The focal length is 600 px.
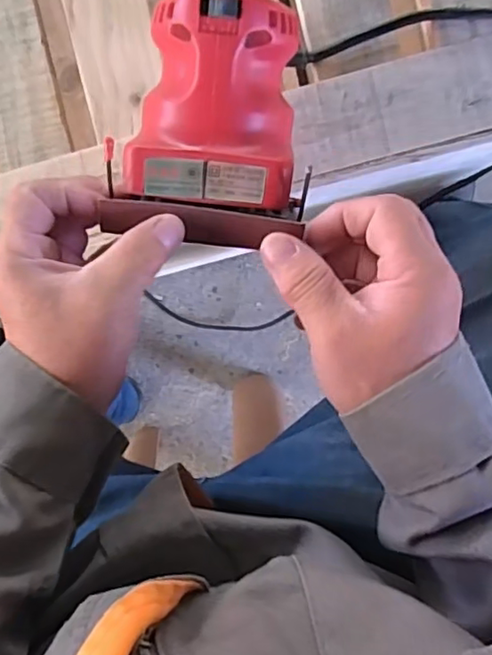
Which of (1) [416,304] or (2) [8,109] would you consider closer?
(1) [416,304]

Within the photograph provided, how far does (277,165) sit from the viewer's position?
1.031 ft

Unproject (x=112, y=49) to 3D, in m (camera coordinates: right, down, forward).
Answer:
(-0.098, -0.203, 0.427)

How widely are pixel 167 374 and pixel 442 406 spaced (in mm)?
748

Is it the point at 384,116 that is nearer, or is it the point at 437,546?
the point at 437,546

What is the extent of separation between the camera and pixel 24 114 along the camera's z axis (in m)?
0.434

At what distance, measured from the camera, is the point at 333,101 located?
1.353 feet

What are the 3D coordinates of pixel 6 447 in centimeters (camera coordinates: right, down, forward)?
(-12.1, 6.0, 29.2)

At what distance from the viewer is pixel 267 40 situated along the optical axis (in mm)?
307

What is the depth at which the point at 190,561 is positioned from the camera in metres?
0.351

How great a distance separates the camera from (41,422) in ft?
0.973

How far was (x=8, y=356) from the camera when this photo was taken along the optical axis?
0.304 m

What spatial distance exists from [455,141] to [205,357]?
0.631 metres

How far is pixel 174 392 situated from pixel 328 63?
2.186 feet

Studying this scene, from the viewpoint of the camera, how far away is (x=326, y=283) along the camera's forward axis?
11.79 inches

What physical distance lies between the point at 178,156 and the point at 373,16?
0.210m

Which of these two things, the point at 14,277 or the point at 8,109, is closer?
the point at 14,277

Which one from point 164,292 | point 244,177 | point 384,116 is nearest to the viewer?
point 244,177

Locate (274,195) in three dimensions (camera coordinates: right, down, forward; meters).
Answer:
(0.014, -0.070, 0.319)

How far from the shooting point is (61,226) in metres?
0.346

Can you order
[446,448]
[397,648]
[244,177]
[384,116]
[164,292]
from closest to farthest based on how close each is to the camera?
[397,648], [446,448], [244,177], [384,116], [164,292]

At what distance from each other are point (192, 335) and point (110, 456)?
62.8cm

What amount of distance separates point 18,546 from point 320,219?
22.8 centimetres
